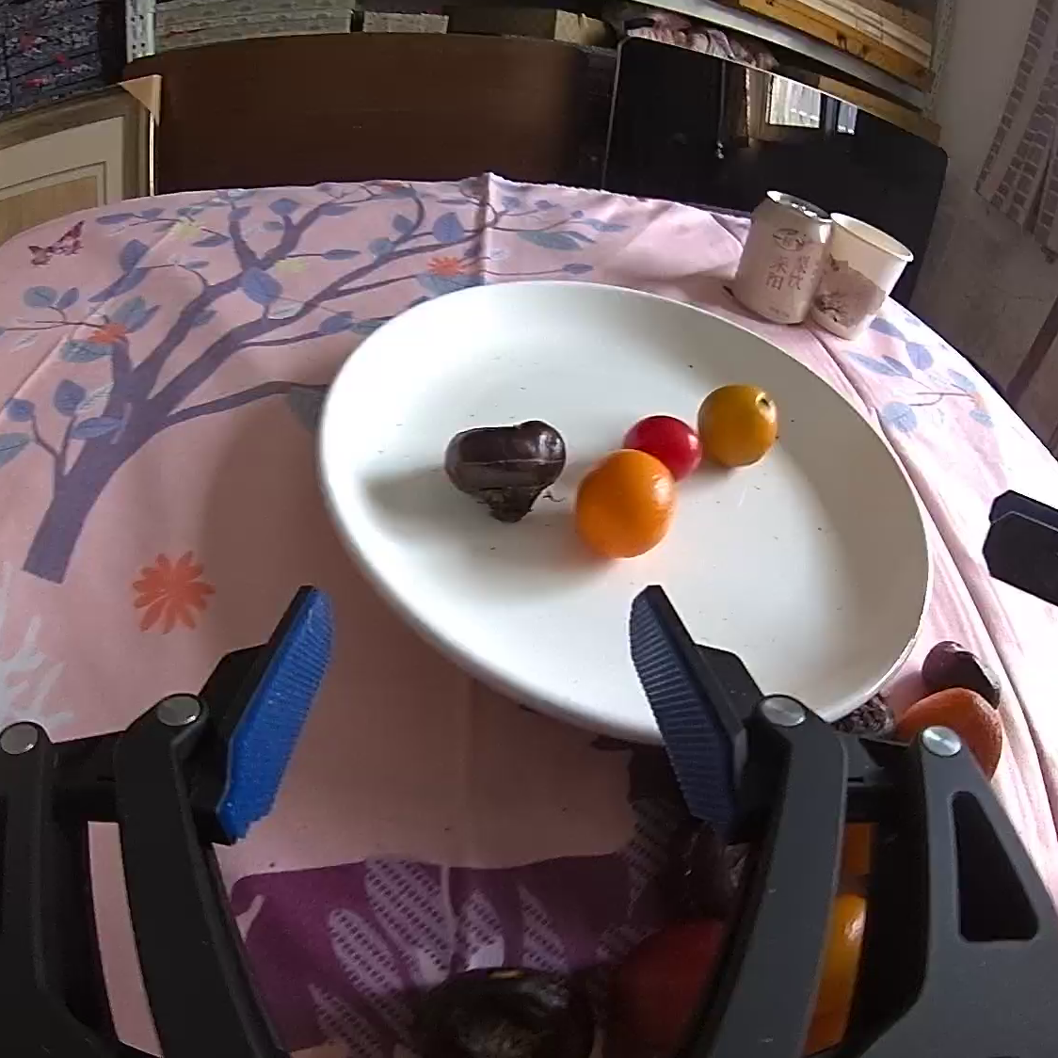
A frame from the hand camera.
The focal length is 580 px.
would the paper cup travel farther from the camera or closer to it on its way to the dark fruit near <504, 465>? Closer
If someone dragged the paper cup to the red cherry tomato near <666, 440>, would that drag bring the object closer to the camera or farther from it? Closer
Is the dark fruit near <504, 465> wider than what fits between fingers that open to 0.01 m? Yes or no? Yes
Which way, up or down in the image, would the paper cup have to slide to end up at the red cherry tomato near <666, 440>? Down
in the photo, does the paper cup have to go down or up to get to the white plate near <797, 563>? Down
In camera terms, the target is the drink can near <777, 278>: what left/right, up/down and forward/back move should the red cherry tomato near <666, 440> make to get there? Right: 0.143 m / up: 0.122 m / forward: 0.148 m
